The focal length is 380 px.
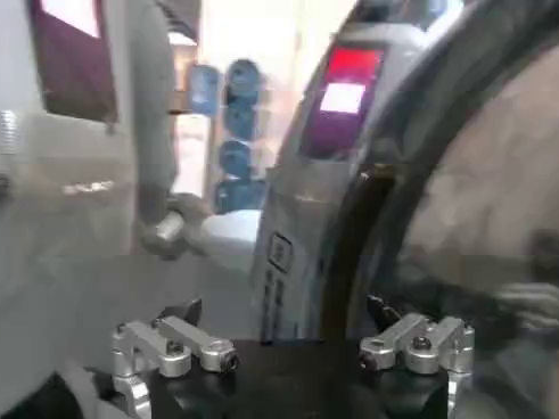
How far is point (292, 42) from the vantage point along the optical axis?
3.308 m

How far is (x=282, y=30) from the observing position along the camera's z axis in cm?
329.6

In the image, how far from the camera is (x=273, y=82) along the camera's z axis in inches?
132.14

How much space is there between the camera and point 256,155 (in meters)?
3.325

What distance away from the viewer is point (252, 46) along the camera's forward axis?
10.909 feet

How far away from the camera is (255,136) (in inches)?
128.02

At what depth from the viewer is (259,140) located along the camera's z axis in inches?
130.48

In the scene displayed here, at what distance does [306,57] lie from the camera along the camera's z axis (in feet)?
10.889
